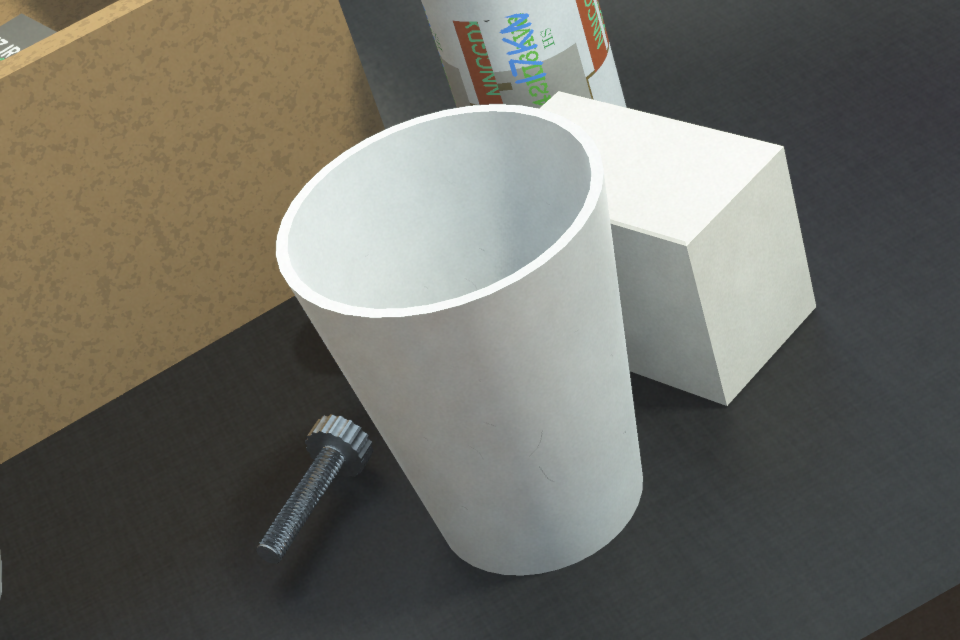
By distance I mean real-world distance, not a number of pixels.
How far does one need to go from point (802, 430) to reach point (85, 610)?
0.213m

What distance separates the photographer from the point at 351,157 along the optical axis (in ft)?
1.623

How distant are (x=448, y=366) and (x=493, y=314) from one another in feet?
0.062

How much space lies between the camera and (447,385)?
45.3 cm

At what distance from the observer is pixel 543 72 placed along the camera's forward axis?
0.577 m

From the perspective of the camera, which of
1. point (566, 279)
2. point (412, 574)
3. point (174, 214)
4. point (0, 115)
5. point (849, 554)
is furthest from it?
point (174, 214)

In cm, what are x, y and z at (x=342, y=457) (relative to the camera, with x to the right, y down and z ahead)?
(-4.0, 4.0, 55.1)

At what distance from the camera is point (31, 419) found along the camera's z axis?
60.7 cm

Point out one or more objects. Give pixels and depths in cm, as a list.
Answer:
- bolt [331,459]: 54.9 cm

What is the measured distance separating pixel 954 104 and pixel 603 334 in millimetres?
209

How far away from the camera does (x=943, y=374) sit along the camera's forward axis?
525 mm

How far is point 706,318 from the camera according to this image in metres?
0.517

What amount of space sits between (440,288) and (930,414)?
5.47 inches

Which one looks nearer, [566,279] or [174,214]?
[566,279]

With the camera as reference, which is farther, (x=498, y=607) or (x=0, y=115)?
(x=0, y=115)

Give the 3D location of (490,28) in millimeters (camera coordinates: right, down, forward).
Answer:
(3, -88, 567)

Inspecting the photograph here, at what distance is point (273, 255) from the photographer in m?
0.624

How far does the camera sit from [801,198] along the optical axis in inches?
23.70
